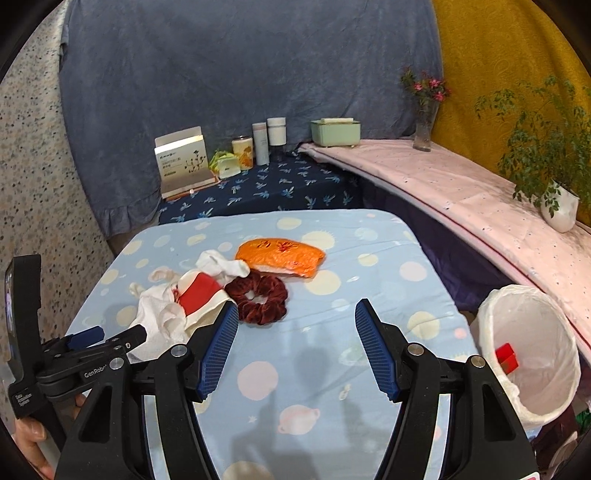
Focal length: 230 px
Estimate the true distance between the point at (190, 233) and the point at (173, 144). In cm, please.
52.4 centimeters

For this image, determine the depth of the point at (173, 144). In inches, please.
29.4 inches

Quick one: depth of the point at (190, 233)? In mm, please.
482 millimeters

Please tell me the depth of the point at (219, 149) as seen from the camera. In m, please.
0.877 meters

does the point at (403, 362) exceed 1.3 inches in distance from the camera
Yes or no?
Yes

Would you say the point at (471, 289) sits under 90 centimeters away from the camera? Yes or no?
Yes

